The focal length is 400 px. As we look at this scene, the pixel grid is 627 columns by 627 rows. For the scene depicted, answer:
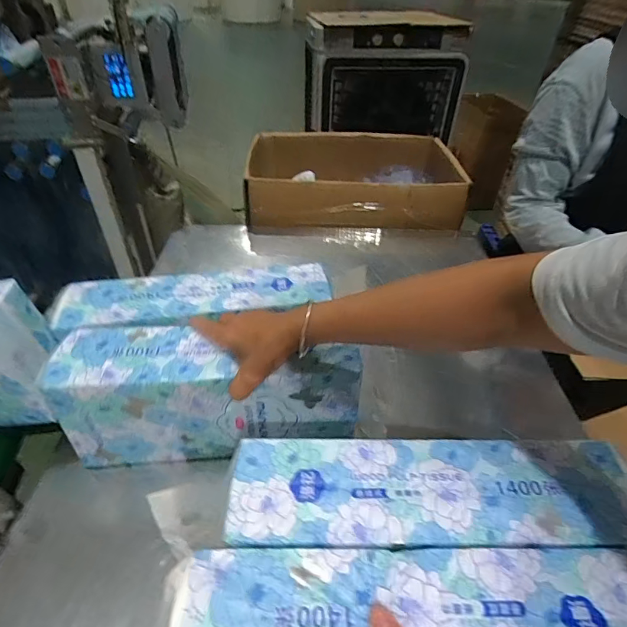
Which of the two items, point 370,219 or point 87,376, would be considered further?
point 370,219

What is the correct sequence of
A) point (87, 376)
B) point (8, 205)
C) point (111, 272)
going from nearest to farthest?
point (87, 376), point (8, 205), point (111, 272)

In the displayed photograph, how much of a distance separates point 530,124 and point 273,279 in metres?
0.581

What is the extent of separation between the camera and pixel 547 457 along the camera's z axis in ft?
1.195

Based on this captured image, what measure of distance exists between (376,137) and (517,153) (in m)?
0.533

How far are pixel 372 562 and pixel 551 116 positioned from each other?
0.767 metres

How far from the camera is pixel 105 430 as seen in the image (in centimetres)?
46.1

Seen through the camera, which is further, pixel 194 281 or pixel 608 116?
pixel 608 116

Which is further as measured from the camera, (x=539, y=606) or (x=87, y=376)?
(x=87, y=376)

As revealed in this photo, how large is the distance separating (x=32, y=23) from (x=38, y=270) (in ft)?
2.268

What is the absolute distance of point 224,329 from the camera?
447mm

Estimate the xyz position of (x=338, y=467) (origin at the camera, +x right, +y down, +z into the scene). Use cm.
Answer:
(2.2, 13.5, 35.5)

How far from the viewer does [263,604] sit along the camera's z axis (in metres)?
0.279

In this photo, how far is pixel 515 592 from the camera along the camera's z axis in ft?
0.937

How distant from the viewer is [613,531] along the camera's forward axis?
1.047ft

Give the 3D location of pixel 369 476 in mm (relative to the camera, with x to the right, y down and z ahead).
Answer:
(49, 141, 350)

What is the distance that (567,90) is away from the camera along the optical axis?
0.683 metres

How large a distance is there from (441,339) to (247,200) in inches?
28.16

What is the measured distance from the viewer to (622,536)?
12.44 inches

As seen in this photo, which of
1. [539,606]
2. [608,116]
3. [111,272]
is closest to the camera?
[539,606]

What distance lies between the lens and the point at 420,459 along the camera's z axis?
36.1cm

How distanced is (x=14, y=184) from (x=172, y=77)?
1.748 ft

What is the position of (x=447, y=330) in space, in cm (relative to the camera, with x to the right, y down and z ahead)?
(11.7, 1.5, 35.5)
